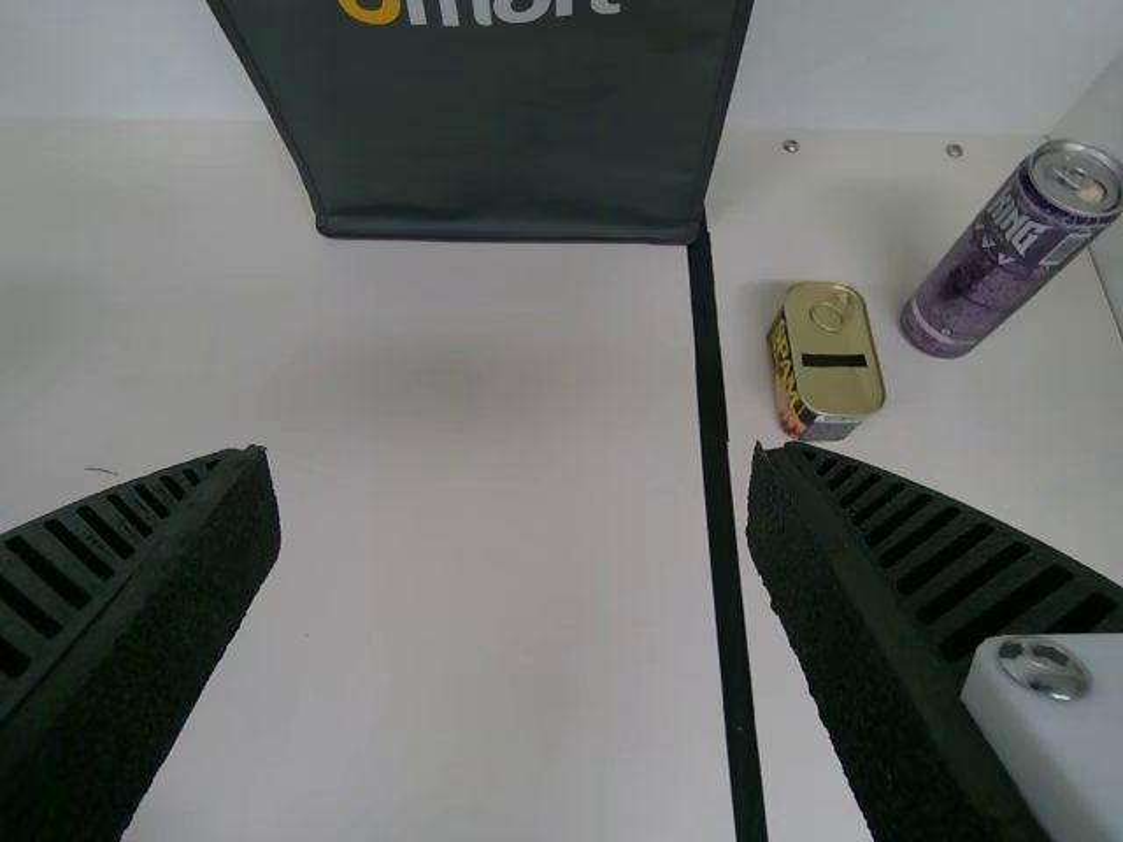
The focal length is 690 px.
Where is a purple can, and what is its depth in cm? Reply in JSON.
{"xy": [1062, 193], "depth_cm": 36.9}
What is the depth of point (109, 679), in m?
0.070
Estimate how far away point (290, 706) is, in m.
0.397
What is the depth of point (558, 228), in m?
0.530
